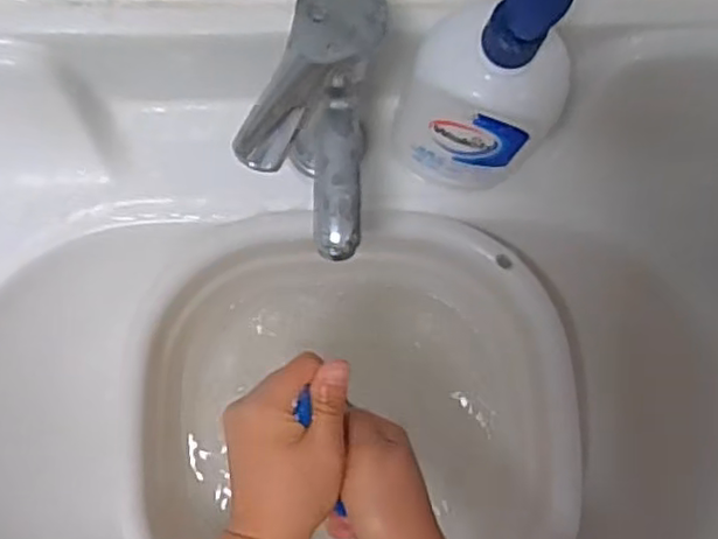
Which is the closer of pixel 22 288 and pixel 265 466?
pixel 265 466

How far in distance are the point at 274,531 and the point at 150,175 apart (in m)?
0.301

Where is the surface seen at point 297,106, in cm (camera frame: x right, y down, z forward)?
(-3.2, -7.7, 37.5)

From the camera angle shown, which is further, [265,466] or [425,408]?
[425,408]

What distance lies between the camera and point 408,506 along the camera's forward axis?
372 mm

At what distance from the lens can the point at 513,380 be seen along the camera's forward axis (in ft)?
1.846

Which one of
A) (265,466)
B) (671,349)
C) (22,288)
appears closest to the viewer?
(265,466)

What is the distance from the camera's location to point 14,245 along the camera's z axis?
20.72 inches

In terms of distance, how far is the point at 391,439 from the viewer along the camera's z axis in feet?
1.285

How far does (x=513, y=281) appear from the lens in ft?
1.773

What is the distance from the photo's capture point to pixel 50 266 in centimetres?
52.9

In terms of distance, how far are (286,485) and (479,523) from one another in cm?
25.4

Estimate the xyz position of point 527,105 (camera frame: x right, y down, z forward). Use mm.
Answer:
(95, -91, 455)

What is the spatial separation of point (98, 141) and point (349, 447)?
30.0 centimetres

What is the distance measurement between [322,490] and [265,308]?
25.6 cm

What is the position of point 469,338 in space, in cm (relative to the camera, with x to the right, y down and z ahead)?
(8.7, 5.9, 59.7)

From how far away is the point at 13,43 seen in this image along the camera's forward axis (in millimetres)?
512

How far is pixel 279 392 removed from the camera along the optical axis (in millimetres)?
365

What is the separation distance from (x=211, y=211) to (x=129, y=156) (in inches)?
2.80

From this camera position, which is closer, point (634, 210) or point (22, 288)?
point (22, 288)

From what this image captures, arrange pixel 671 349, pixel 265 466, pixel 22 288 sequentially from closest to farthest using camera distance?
pixel 265 466
pixel 22 288
pixel 671 349

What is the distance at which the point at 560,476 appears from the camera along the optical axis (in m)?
0.510

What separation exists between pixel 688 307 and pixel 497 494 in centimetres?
19.9
